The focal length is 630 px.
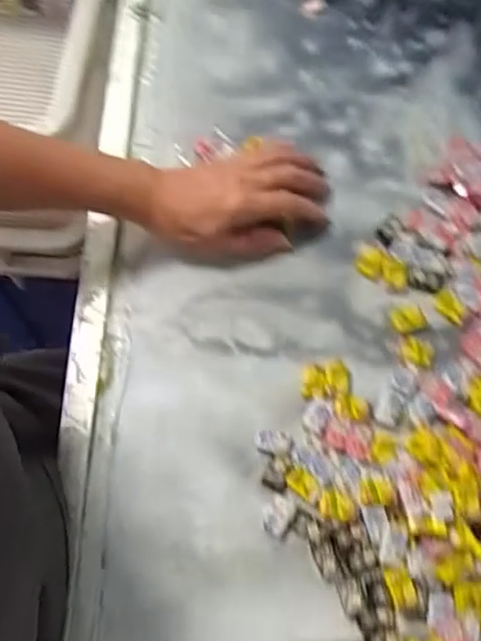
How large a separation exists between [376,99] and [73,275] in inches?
15.01

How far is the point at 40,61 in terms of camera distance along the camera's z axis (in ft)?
2.208

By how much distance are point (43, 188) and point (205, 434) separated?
23.4 centimetres

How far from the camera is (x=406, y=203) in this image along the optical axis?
58.0cm

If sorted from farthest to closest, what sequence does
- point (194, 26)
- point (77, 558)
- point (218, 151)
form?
point (194, 26)
point (218, 151)
point (77, 558)

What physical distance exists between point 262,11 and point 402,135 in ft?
0.627

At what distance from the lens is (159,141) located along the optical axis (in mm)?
614

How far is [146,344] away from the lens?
1.743 ft

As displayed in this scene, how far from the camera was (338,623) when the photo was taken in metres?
0.442

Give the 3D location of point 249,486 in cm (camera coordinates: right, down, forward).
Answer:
(0.7, 13.0, 48.2)

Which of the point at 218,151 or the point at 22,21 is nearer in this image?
the point at 218,151

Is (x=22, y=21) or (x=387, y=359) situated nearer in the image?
(x=387, y=359)

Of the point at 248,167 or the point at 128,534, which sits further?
the point at 248,167

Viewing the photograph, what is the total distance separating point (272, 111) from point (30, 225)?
0.293 metres

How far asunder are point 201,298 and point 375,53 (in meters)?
0.313

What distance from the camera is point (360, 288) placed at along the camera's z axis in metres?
0.549

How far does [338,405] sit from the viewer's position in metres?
0.502

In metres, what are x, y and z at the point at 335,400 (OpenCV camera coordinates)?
(0.076, 0.065, 0.503)

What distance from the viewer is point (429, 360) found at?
1.695 feet

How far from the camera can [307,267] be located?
1.830 feet

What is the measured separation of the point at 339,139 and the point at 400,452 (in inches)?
11.79

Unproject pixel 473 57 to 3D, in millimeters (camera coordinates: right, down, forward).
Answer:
(231, -258, 653)

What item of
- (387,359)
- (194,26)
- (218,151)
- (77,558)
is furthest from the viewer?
(194,26)
